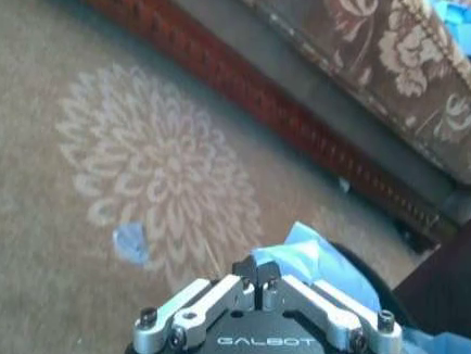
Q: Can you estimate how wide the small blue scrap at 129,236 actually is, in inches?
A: 2.0
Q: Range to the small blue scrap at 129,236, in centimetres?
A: 54.0
